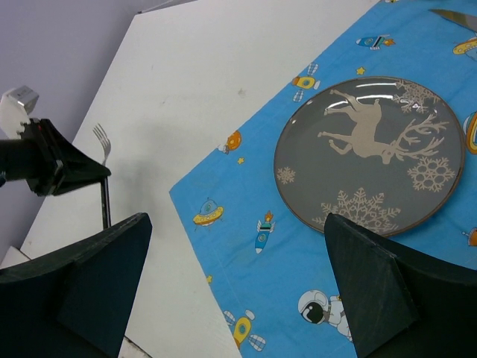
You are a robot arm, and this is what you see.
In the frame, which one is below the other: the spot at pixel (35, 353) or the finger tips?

the spot at pixel (35, 353)

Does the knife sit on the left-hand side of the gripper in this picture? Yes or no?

no

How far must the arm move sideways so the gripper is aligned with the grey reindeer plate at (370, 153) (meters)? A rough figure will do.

right 0.16m

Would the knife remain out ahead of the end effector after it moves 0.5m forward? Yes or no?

no

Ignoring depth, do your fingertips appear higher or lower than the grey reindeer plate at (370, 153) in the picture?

lower

